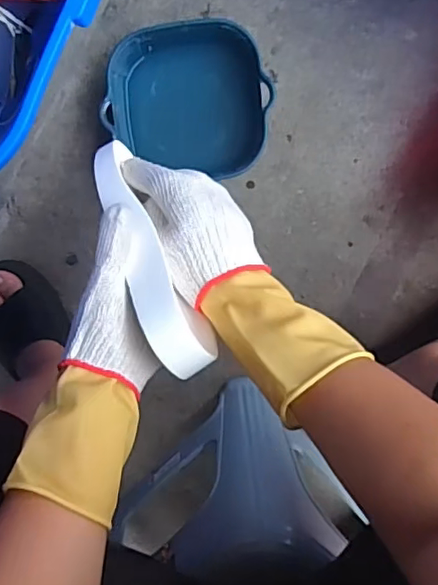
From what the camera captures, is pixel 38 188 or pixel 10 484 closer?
pixel 10 484

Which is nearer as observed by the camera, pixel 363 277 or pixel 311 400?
pixel 311 400

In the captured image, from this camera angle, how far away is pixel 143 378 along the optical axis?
0.458 meters

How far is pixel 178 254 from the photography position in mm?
462

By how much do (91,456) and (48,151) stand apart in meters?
0.490

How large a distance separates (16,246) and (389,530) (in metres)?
0.606

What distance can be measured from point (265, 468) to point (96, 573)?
0.254m

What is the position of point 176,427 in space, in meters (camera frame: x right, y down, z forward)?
(-0.062, 0.189, 0.799)

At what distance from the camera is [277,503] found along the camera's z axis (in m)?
0.560

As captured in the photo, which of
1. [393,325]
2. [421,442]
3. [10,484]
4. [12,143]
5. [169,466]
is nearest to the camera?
[421,442]

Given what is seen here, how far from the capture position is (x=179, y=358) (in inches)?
17.09

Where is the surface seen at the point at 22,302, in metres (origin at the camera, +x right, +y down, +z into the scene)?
(-0.254, 0.013, 0.704)

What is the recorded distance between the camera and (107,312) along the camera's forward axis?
1.421ft

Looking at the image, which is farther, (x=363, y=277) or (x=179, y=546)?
(x=363, y=277)

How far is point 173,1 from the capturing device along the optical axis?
726 mm

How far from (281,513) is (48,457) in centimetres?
26.8

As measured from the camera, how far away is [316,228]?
0.768 metres

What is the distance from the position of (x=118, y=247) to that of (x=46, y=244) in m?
0.366

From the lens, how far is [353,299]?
2.575 ft

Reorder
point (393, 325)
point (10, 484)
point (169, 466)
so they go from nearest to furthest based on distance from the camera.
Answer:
point (10, 484) → point (169, 466) → point (393, 325)

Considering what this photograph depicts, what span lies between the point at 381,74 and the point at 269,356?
0.498 metres

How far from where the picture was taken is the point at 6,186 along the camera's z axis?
0.751m

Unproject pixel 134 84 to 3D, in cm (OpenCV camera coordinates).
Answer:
(-10.9, -26.4, 70.2)
